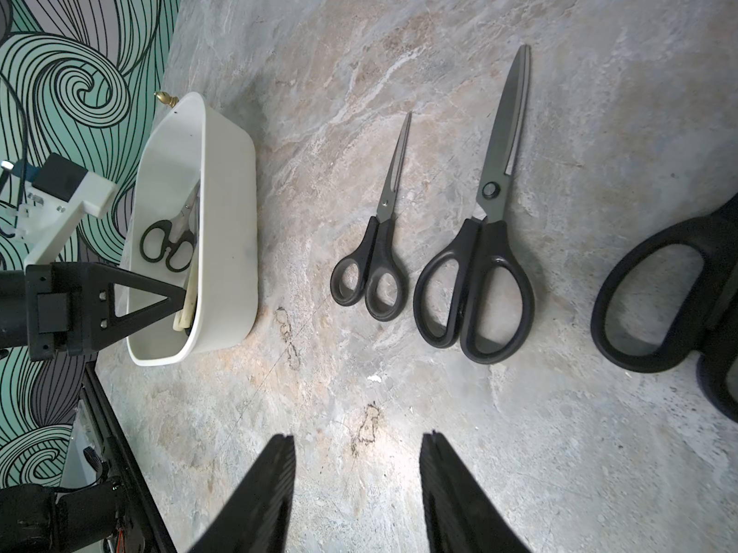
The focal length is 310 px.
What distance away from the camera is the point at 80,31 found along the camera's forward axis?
1.550ft

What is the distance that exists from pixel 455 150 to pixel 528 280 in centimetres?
9.0

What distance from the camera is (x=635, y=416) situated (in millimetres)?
142

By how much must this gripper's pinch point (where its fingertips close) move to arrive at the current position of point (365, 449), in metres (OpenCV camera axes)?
(0.002, 0.062, 0.120)

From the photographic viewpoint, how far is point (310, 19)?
30.1 centimetres

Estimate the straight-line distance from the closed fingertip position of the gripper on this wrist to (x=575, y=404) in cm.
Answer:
11.8

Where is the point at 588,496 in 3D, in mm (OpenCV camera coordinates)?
(99, 93, 148)

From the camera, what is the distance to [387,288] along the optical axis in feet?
0.718

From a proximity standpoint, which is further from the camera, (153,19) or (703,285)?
(153,19)

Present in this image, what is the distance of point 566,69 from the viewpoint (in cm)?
17.0

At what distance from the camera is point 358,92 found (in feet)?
0.834

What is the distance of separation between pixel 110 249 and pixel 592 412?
74.4cm

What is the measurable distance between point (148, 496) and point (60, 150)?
0.531 metres

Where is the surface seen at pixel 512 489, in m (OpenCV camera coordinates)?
(0.073, 0.101, 0.165)

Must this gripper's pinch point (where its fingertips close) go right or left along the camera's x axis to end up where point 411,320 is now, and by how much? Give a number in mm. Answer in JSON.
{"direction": "right", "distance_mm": 32}

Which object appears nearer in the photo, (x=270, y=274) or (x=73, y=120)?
(x=270, y=274)

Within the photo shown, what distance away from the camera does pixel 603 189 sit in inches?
6.15

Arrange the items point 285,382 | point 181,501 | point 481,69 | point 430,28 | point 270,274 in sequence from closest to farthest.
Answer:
point 481,69 → point 430,28 → point 285,382 → point 270,274 → point 181,501

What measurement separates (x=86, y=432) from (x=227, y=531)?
715 mm

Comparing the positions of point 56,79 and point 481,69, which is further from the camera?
point 56,79

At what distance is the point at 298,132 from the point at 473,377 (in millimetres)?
250

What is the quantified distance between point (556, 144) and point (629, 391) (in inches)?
4.58

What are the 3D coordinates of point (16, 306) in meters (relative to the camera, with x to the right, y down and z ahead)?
(-0.262, 0.021, 0.214)

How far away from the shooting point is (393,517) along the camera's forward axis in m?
0.199

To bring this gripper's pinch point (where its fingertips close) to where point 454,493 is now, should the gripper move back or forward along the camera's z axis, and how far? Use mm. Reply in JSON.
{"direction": "back", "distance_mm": 22}

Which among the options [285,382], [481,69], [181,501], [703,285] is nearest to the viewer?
[703,285]

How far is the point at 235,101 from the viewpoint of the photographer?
0.373 m
